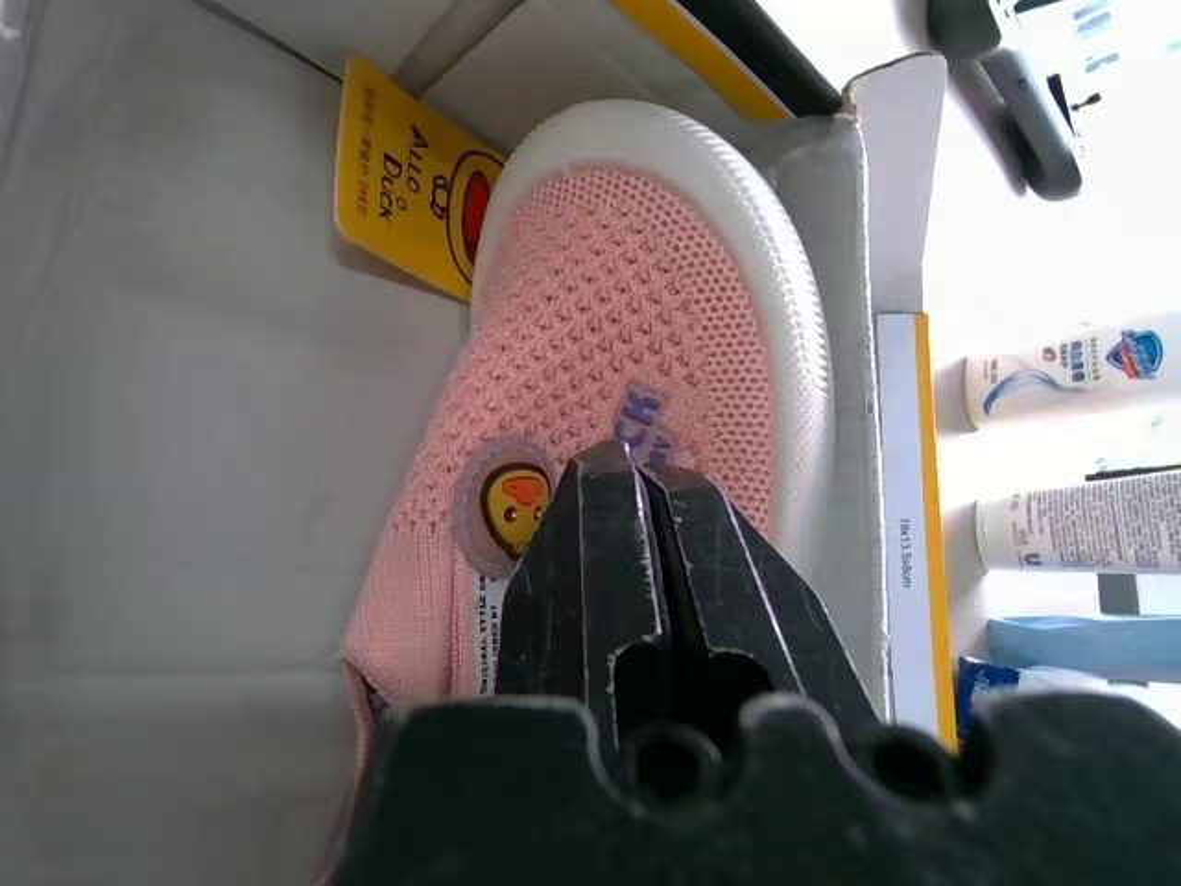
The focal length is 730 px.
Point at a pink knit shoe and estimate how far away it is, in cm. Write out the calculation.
Position in the image: (646, 305)
Opposite edges: (448, 382), (823, 508)
Span in the image = sqrt((823 - 448)^2 + (508 - 382)^2) = 396 px
True span: about 7.2 cm
Distance = focal length * true span / span in the image = 730 * 7.2 / 396 = 13.3 cm
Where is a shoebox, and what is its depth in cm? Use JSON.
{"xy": [224, 377], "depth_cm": 12.8}
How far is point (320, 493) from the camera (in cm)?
13.7
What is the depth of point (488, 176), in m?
0.170
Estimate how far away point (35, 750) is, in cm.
10.4
